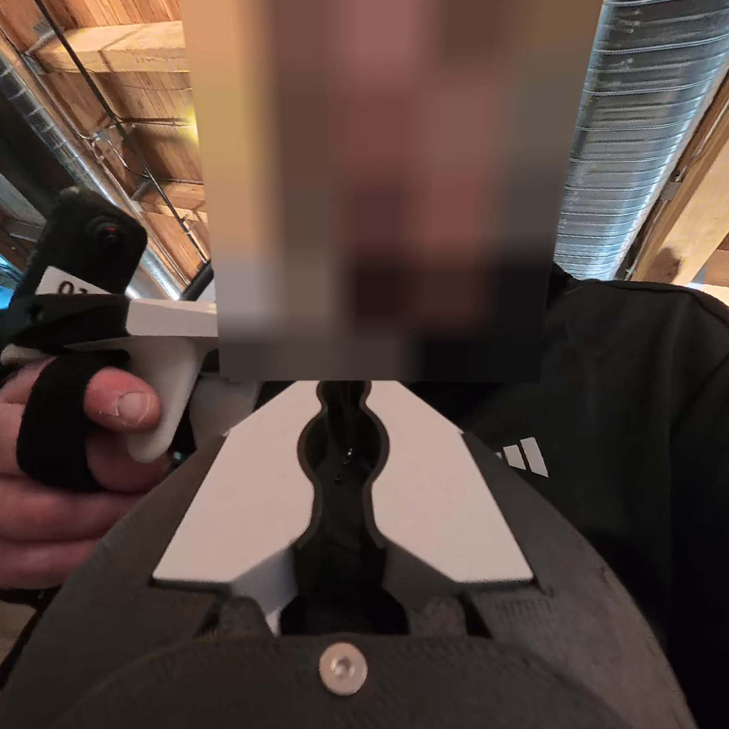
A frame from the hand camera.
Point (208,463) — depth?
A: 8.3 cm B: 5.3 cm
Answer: A
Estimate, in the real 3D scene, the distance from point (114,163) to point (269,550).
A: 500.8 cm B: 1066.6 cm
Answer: A
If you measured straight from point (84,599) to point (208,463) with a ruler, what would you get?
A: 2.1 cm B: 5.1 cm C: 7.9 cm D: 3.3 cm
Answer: D
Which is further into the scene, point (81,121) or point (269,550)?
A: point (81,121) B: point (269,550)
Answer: A
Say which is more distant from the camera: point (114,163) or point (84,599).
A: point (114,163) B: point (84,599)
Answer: A
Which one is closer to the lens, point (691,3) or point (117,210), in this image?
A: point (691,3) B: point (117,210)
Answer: B
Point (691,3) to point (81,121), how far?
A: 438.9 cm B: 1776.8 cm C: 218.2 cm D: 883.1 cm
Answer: A
